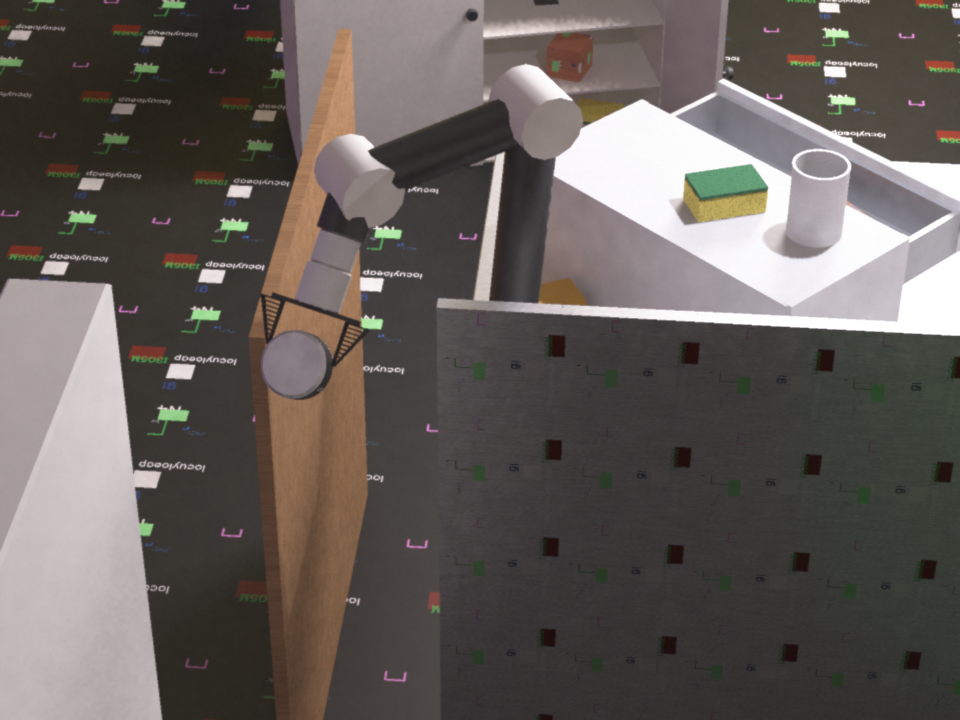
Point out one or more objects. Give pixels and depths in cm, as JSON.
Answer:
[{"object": "sponge", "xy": [725, 192], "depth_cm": 291.5}]

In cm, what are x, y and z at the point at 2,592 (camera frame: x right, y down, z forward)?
(-40.9, 19.9, 188.5)

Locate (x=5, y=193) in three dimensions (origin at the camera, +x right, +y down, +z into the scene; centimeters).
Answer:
(-103.4, -36.3, 479.5)

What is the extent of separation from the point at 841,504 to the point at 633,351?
1.169ft

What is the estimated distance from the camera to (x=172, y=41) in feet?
17.568

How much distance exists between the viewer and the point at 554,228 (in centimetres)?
307.3

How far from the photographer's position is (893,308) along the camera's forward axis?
2.957 meters

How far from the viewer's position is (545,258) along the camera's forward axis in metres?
3.118

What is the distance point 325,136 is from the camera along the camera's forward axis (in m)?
3.203

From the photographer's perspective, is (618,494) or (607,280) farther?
(607,280)

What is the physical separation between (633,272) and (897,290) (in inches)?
13.91

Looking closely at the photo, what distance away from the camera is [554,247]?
121.70 inches

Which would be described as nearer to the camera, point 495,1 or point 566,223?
point 566,223

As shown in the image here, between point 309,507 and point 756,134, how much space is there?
2.815 ft

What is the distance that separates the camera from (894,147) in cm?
496.5

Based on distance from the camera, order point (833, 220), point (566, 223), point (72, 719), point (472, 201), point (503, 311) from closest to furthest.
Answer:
point (72, 719) < point (503, 311) < point (833, 220) < point (566, 223) < point (472, 201)

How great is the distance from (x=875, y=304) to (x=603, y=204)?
38.6 centimetres

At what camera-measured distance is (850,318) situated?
2.889 m
